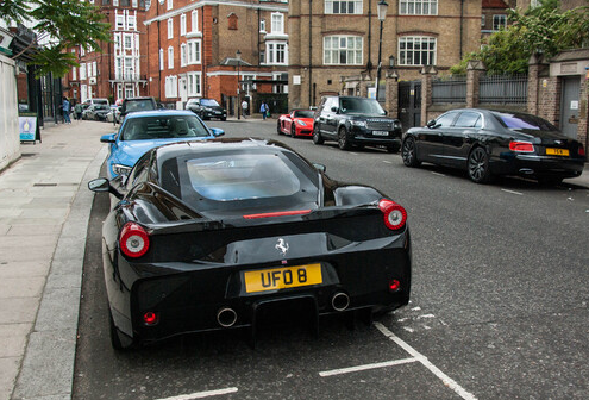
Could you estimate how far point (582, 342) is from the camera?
167 inches

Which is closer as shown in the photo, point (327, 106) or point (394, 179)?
point (394, 179)

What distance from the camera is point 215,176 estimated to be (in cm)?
464

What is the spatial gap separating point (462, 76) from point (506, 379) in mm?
23400

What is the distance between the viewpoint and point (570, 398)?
11.2ft

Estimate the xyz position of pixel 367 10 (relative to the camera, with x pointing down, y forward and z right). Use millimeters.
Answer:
(-14939, 49920, 5720)

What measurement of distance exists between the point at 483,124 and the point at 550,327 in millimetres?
9631

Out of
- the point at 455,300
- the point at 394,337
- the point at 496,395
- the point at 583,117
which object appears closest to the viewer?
the point at 496,395

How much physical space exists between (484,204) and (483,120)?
3733 millimetres

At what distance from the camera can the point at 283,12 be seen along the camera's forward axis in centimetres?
7047

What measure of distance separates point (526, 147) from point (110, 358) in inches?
404

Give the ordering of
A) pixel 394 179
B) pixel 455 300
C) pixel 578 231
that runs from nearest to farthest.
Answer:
pixel 455 300 → pixel 578 231 → pixel 394 179

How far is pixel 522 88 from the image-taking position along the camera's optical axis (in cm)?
2081

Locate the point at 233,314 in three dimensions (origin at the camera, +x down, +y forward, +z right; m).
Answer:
(0.68, 3.79, -0.36)

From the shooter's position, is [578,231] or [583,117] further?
[583,117]

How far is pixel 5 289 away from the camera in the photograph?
18.4 feet

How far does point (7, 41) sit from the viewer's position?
82.8 feet

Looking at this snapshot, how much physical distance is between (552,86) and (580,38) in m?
2.11

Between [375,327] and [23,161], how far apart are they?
15.2 m

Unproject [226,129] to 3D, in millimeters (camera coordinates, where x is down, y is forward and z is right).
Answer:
(-4028, 36432, -3849)

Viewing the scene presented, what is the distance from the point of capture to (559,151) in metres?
12.4

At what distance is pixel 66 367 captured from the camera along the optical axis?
3995 mm

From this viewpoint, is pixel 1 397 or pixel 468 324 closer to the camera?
pixel 1 397
